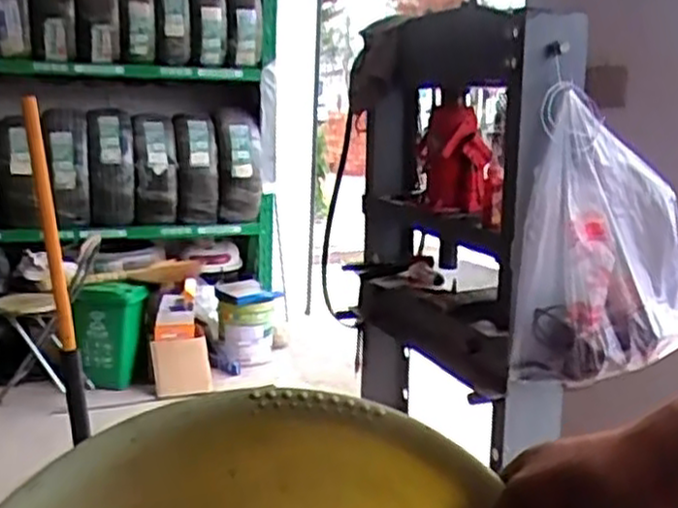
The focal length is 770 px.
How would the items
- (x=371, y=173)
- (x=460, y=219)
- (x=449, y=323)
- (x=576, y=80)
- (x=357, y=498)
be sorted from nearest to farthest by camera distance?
(x=357, y=498) < (x=576, y=80) < (x=449, y=323) < (x=460, y=219) < (x=371, y=173)

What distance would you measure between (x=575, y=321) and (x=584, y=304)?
0.04 metres

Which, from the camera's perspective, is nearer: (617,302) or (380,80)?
(617,302)

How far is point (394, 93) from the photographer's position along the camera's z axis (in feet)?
5.67

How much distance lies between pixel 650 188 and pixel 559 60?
0.849 ft

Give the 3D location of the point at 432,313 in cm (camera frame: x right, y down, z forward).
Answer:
(17.3, 11.1, 143.4)

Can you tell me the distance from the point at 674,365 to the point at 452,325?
39.7 cm

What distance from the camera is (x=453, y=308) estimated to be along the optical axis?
140.6cm

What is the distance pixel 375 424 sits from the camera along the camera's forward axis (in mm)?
495

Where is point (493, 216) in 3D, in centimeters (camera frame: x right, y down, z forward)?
(28.0, -6.8, 140.6)

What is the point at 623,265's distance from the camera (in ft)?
4.10

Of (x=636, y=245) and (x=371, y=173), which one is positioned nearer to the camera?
(x=636, y=245)

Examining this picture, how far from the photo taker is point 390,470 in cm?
50.0

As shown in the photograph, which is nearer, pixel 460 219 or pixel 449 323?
pixel 449 323

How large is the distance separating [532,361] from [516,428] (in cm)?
14.2

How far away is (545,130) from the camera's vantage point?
1259 mm

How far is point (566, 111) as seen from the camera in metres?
1.26

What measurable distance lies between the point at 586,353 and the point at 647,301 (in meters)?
0.14

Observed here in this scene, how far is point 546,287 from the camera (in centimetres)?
128.6

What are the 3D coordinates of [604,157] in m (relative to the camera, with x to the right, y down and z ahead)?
(0.430, -0.156, 1.259)

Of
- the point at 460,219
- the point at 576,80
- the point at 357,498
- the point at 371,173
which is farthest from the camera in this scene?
the point at 371,173

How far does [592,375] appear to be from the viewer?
1.29m

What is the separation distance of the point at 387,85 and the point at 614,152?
0.59 metres
